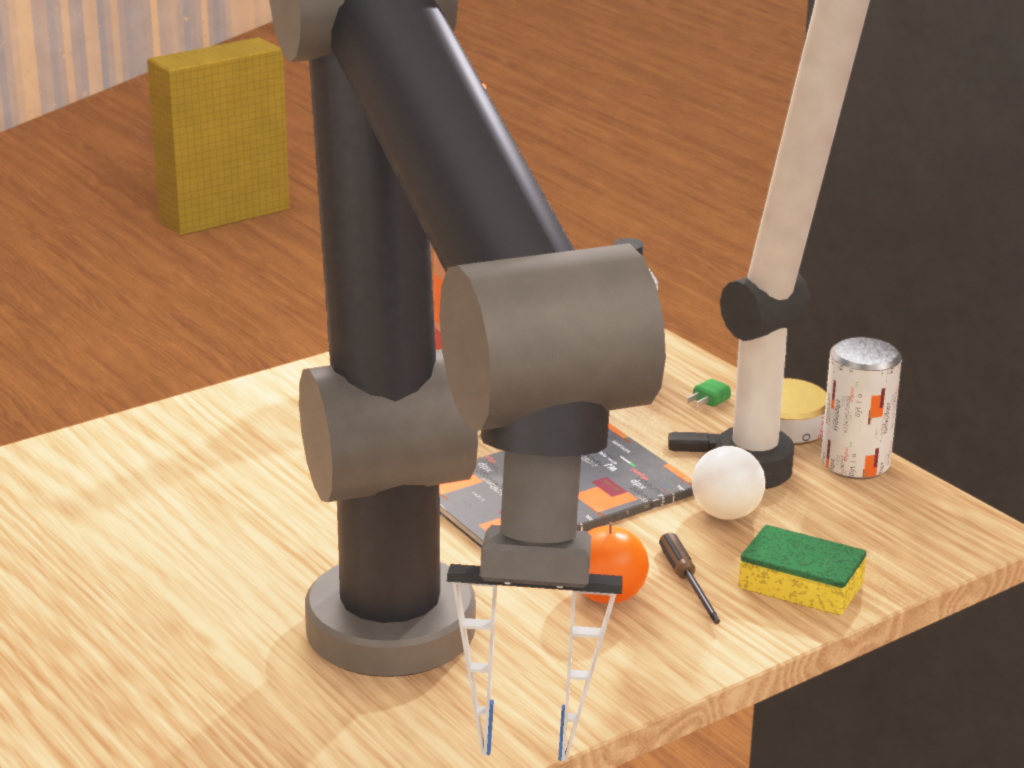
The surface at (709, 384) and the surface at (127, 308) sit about 2.68 metres from each other.
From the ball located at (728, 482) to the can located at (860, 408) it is 0.16 metres.
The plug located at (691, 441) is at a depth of 1.97 metres.
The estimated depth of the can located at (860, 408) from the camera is 1.89 metres.
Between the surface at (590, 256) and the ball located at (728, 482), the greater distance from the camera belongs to the ball located at (728, 482).
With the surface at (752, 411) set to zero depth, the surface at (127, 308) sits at 2.63 metres.
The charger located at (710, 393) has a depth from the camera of 2.05 metres.
